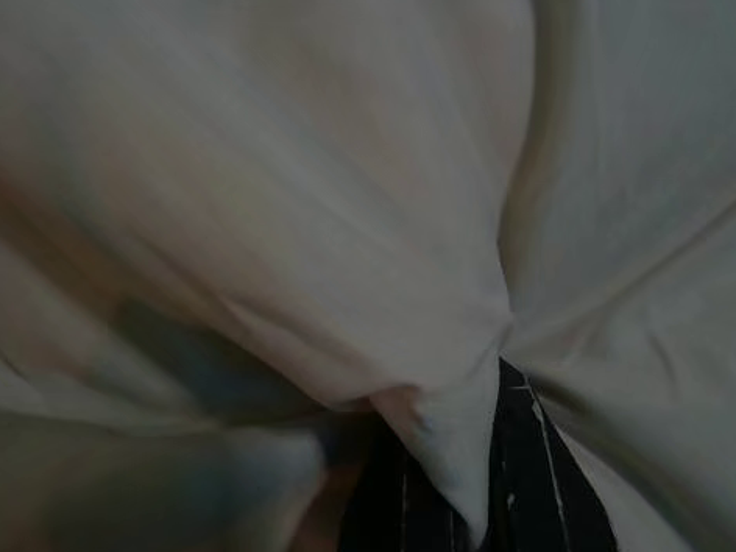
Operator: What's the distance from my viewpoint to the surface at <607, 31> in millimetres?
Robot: 87 millimetres
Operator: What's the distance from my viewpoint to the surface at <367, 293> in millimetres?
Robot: 71 millimetres
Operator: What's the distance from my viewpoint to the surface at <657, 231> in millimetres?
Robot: 98 millimetres
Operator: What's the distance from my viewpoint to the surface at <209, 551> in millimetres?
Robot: 89 millimetres
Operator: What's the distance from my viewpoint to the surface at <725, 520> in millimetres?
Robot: 92 millimetres
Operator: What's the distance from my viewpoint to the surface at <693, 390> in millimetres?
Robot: 97 millimetres
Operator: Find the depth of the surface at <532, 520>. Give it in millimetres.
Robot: 66 millimetres
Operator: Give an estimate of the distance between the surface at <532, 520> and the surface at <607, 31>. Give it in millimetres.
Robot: 66 millimetres
